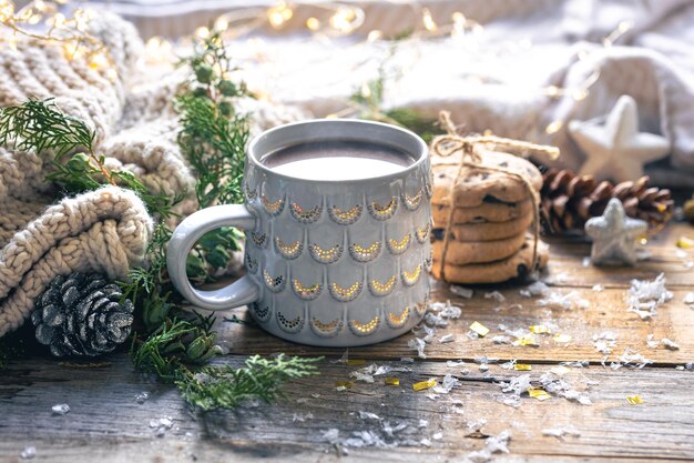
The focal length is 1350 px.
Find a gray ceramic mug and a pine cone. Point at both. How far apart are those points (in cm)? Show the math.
Gray ceramic mug: at (325, 243), depth ~ 63.0 cm
Pine cone: at (594, 199), depth ~ 77.5 cm
Gap in the image plane ~ 15.5 cm
Depth gap = 77.5 - 63.0 = 14.5 cm
Straight-line distance = sqrt(gap in the image plane**2 + depth gap**2) = sqrt(15.5**2 + 14.5**2) = 21.2 cm
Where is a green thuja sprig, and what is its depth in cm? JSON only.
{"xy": [244, 381], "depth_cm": 60.9}
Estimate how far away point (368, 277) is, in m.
0.639
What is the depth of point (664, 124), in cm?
83.7
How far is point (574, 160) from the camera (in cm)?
83.8
